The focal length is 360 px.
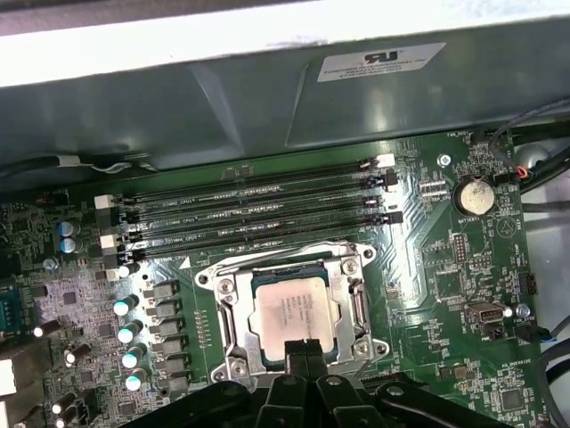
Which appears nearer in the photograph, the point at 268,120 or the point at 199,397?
the point at 199,397

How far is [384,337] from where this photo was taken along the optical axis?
204 millimetres

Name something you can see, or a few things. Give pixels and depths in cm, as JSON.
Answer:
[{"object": "cpu cover", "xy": [361, 304], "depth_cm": 19.7}]

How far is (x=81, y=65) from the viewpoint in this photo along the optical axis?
4.9 cm

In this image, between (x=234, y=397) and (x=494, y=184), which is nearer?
(x=234, y=397)

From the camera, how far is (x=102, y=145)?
140mm

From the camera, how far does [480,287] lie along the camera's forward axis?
0.206 m

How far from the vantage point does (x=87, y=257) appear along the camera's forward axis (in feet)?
0.639

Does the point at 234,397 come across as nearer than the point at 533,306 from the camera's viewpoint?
Yes

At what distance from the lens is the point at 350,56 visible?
84 millimetres

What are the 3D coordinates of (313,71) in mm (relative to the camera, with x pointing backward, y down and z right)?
(-90, -37, 8)

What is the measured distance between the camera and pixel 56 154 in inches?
5.64

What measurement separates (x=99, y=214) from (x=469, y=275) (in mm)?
209

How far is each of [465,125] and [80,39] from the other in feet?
0.646

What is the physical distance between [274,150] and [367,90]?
8.1cm

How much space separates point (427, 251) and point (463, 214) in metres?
0.031

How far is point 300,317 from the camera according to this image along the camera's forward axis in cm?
19.3

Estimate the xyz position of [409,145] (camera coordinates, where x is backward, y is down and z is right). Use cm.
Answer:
(-20.3, -4.1, 7.3)
